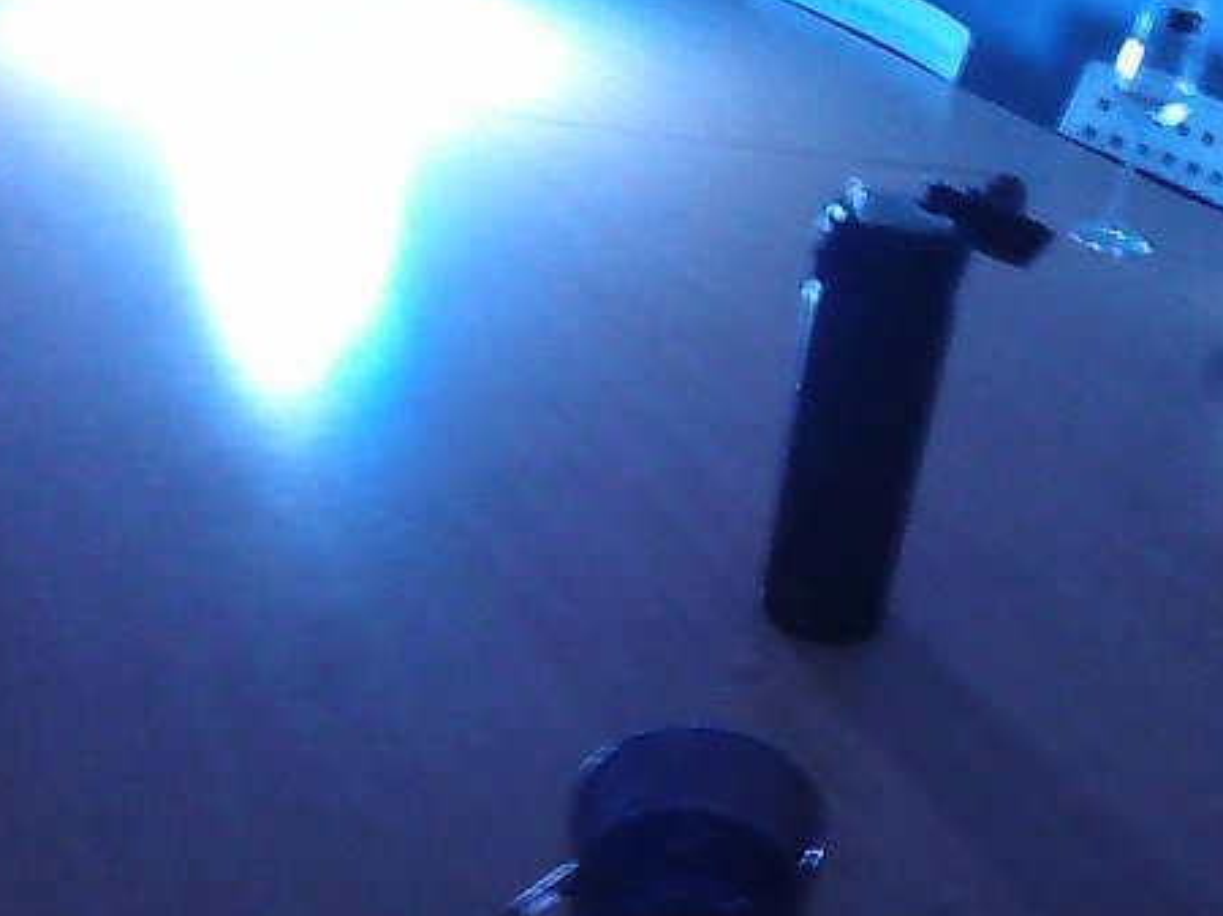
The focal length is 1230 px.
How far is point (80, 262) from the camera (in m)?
0.861
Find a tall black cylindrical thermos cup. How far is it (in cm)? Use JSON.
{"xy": [890, 259], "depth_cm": 51.2}
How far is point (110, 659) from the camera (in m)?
0.543
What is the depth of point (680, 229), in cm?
105.7
